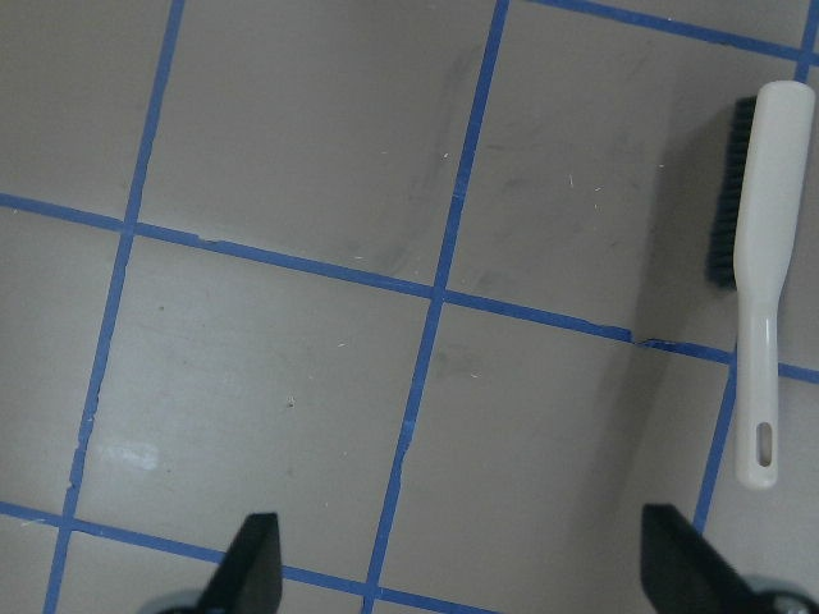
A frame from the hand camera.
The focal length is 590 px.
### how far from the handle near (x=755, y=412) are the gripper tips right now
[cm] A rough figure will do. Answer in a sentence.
The Euclidean distance from the gripper fingertips to the handle near (x=755, y=412) is 30 cm.

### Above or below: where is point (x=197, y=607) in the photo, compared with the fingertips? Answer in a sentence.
In the photo, point (x=197, y=607) is below the fingertips.

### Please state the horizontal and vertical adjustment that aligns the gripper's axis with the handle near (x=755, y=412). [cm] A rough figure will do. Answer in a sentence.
To center the handle near (x=755, y=412) on the tool axis, the gripper moves 21 cm to the right and 3 cm down.

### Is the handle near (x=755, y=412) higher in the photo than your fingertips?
Yes.

